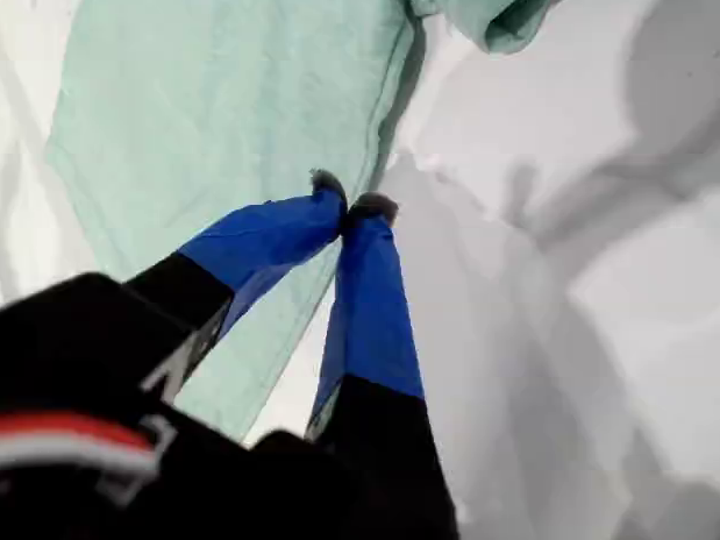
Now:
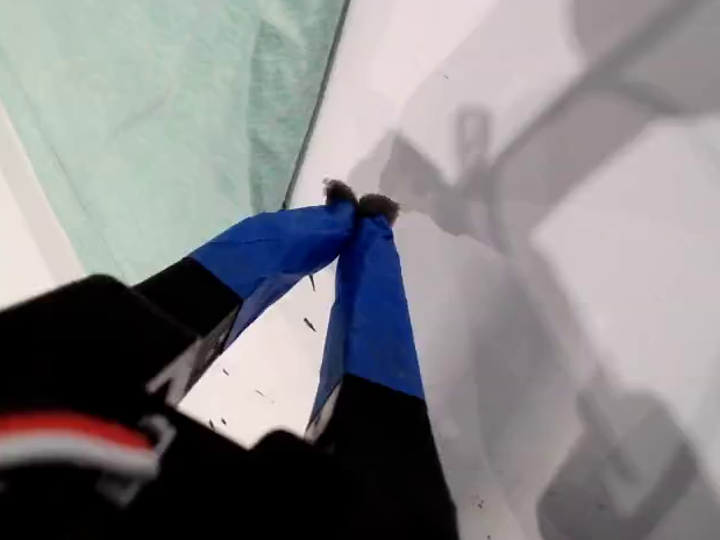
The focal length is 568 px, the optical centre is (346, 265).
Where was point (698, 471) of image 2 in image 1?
out of view
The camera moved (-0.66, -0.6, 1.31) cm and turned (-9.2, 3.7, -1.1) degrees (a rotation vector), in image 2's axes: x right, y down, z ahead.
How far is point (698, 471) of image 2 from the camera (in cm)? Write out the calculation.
Same point in image 1: out of view, so can't triangulate
Depth by eye ≈ 15.8 cm
